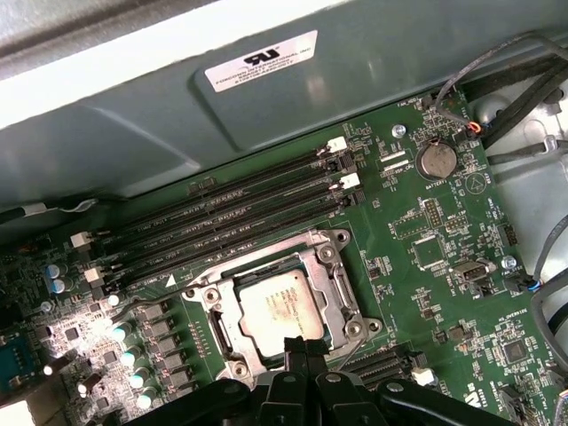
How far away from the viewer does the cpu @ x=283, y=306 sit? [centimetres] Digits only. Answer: 19.8
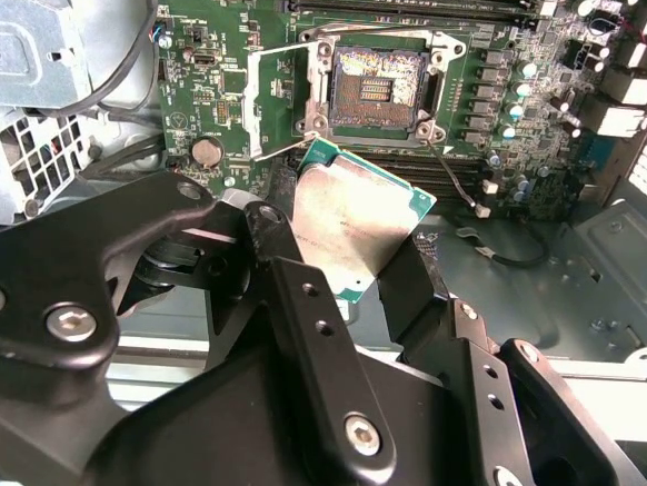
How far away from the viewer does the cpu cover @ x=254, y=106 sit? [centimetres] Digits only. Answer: 29.4
